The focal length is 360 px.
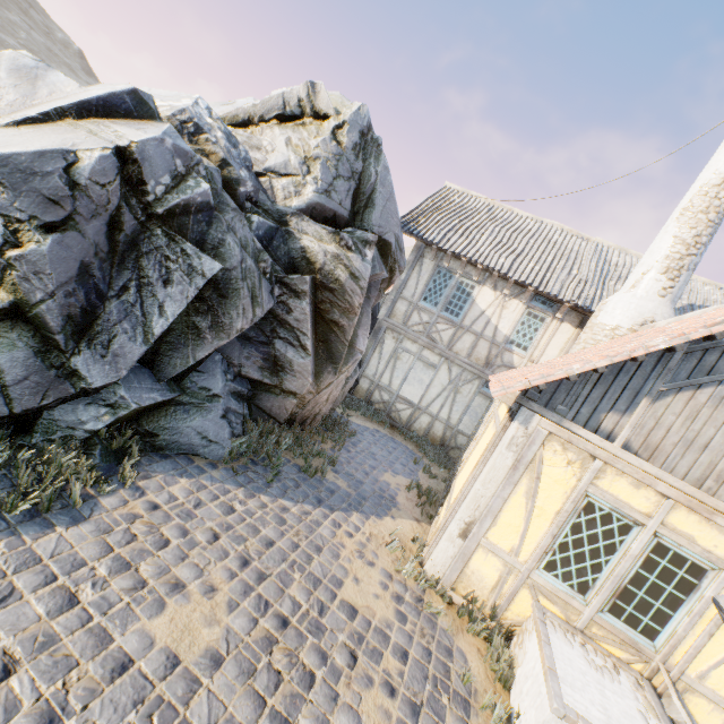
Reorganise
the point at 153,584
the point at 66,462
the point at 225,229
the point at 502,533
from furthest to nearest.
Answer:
the point at 225,229 → the point at 502,533 → the point at 66,462 → the point at 153,584

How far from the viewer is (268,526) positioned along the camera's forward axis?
4.92 meters

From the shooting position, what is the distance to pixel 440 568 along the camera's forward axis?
5402 mm

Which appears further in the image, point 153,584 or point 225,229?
point 225,229

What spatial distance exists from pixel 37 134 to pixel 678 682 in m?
10.4

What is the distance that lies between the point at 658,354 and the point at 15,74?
9.95 m

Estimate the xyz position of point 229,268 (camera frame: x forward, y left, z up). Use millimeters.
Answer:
(5914, 2172, 1525)

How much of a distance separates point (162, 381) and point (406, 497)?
5.28m

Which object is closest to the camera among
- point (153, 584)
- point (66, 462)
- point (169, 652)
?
point (169, 652)

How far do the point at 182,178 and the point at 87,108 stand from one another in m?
1.38

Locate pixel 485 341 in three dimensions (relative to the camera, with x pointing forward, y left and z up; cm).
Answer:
(1127, -385, 65)

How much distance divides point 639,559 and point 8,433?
7.60m

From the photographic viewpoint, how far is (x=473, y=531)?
521 centimetres

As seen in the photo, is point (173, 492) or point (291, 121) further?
point (291, 121)

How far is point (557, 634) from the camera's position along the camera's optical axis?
14.8ft

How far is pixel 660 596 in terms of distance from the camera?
178 inches

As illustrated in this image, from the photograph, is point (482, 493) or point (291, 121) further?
point (291, 121)

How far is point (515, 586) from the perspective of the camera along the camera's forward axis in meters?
5.03

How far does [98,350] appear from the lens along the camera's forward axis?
4602 millimetres

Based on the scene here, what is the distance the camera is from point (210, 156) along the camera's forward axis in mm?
6359

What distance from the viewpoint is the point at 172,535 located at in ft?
13.3

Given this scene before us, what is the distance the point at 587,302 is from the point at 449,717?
9763mm

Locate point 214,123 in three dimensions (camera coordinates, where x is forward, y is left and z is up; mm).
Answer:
(6680, 2724, 4394)
